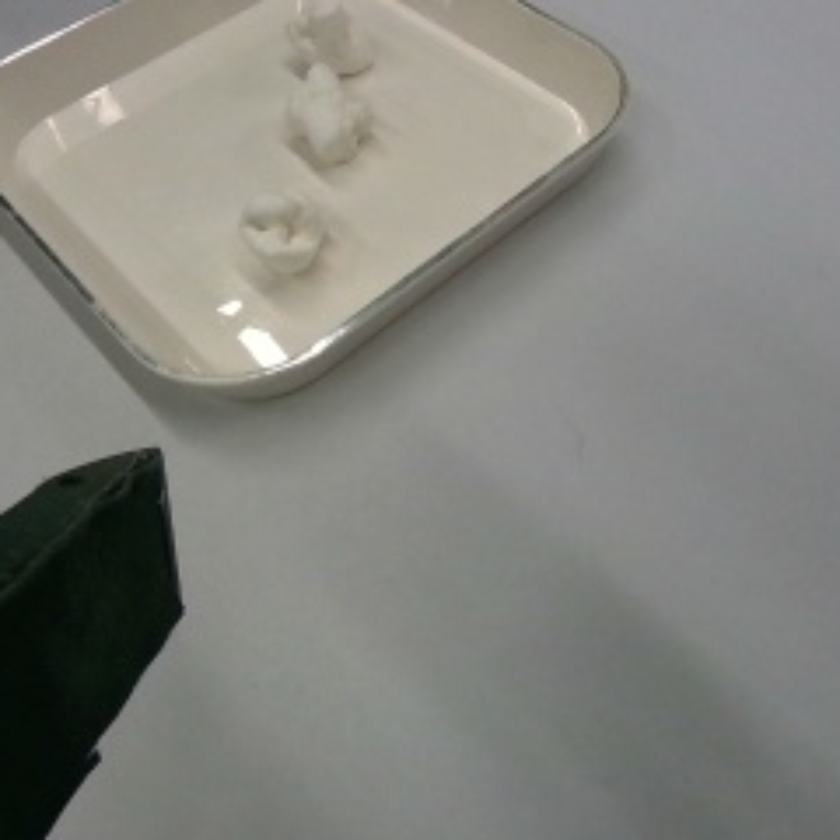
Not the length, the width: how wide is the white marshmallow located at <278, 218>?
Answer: Probably around 20 mm.
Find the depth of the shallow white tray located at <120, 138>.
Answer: Roughly 228 mm from the viewpoint.
